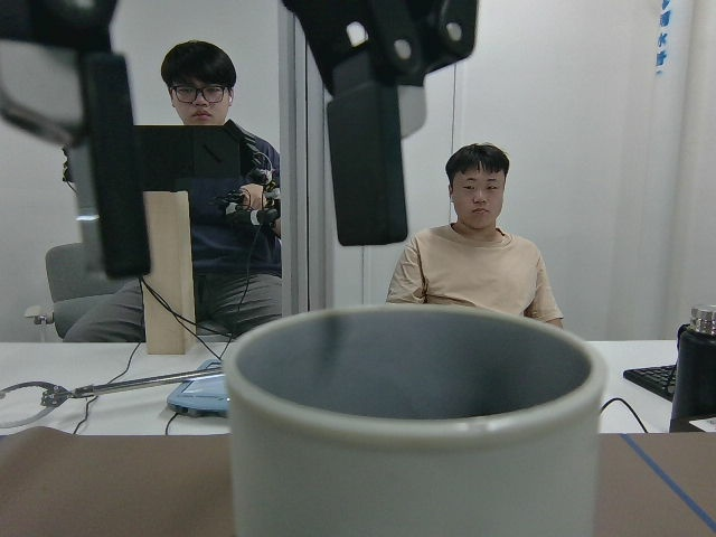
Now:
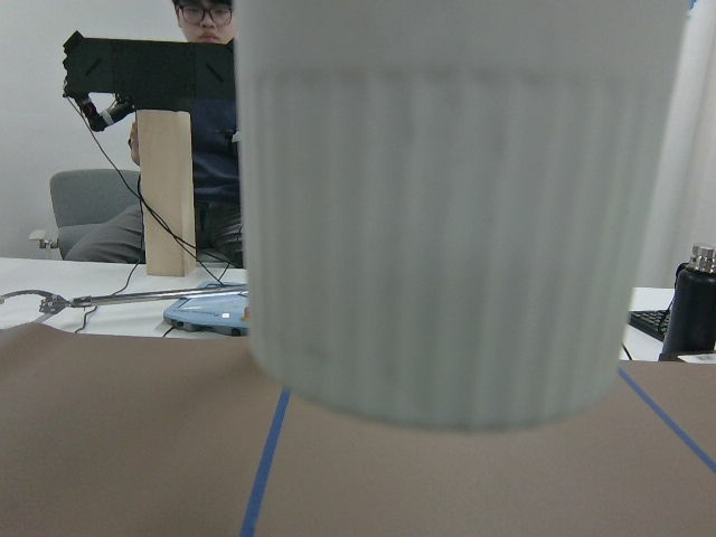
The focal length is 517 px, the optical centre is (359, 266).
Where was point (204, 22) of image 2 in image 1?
[196, 101]
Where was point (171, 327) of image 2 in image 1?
[175, 413]
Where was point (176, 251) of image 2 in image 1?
[176, 329]
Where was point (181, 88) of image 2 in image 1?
[179, 171]
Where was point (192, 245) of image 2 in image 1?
[192, 322]
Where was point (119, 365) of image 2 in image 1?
[127, 471]
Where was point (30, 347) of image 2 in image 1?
[36, 454]
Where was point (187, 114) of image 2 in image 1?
[185, 193]
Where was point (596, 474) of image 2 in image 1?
out of view
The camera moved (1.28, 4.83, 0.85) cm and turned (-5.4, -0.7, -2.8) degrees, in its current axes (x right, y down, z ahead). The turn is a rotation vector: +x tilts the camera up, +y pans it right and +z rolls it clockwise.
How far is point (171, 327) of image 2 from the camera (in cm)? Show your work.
In image 1: (175, 413)
Lens distortion: small
Corrected for the turn = (175, 413) rotated by (5.4, 0.7, 2.8) degrees = (180, 352)
Shift in y = 352 - 327 = 25 px
Pixels from centre = 352 - 266 = 86 px
Depth = (focal length * move down - pixels from centre * move ahead) / shift = (517 * 4.83 - 86 * 0.85) / 25 = (2497.11 - 73.1) / 25 = 2424.01 / 25 = 97.0 cm
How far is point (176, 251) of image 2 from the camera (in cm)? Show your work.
In image 1: (176, 329)
Lens distortion: small
Corrected for the turn = (176, 329) rotated by (5.4, 0.7, 2.8) degrees = (183, 271)
Shift in y = 271 - 251 = 20 px
Pixels from centre = 271 - 266 = 5 px
Depth = (focal length * move down - pixels from centre * move ahead) / shift = (517 * 4.83 - 5 * 0.85) / 20 = (2497.11 - 4.25) / 20 = 2492.86 / 20 = 124.6 cm
